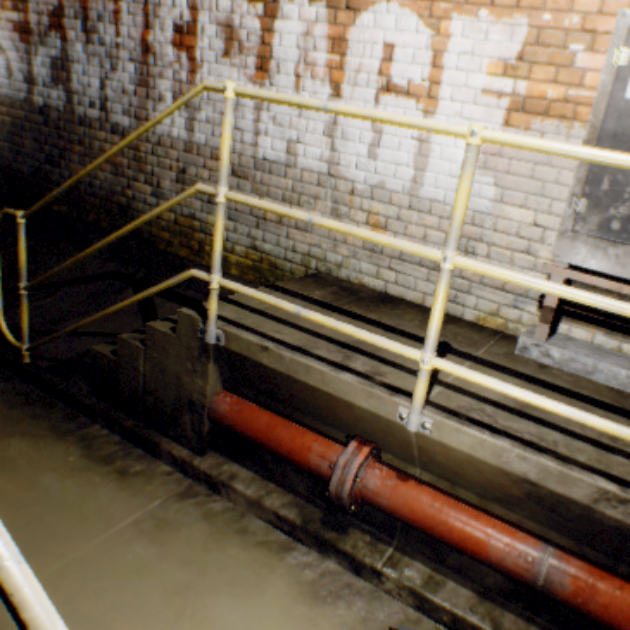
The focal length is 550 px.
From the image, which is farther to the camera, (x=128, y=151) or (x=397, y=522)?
(x=128, y=151)

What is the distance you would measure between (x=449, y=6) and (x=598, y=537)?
3.05 meters

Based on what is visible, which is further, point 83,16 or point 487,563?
point 83,16

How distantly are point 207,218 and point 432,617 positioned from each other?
3.55m

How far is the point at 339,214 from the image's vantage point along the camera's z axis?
413cm

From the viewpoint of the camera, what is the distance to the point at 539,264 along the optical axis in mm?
3353

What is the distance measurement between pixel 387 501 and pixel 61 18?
524cm

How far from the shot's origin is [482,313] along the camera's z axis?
3.65 meters

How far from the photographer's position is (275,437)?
307 cm

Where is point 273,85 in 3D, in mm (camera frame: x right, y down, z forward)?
(-286, -1736, 4192)

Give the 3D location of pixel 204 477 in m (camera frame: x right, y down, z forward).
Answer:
(-0.62, 0.94, 3.36)

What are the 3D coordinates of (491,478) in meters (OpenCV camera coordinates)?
(0.81, 0.75, 2.46)

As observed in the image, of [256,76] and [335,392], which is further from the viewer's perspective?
[256,76]

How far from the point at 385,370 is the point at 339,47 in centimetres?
235

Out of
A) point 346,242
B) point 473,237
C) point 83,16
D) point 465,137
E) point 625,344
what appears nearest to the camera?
point 465,137

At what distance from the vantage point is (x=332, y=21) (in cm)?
376

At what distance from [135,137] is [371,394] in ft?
6.18

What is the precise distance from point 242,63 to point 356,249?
1.70 meters

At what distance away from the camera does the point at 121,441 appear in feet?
12.2

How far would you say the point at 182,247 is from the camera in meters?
5.19

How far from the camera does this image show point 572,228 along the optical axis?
2.90 m

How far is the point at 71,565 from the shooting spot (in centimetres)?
278

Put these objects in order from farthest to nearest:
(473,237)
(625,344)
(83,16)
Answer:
1. (83,16)
2. (473,237)
3. (625,344)
